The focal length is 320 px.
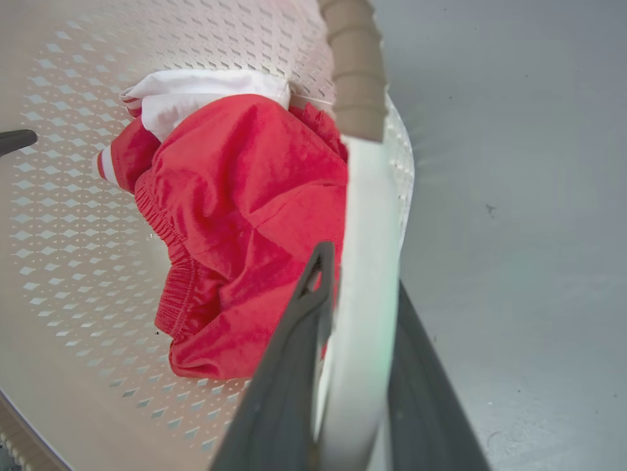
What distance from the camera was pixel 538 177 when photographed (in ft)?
0.592

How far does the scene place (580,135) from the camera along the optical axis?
0.551 feet

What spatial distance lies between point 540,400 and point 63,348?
0.314 meters

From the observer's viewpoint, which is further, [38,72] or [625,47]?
[38,72]

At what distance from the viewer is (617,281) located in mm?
163

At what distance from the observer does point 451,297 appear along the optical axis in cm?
20.9

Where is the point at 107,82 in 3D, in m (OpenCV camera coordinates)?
(-0.161, -0.120, 0.261)

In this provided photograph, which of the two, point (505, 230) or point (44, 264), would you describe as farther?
point (44, 264)

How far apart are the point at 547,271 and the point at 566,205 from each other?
0.040 metres

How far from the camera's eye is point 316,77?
20.4cm

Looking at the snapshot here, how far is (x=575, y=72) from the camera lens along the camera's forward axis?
167 millimetres

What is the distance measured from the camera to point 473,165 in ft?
0.650

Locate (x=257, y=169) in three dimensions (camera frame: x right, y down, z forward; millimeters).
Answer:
(-34, -39, 197)

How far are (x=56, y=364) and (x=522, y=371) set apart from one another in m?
0.298

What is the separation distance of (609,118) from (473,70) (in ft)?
0.268

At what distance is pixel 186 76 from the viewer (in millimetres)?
248

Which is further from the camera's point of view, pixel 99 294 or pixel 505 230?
pixel 99 294

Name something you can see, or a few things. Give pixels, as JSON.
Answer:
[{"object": "white handle bar", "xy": [363, 261]}]
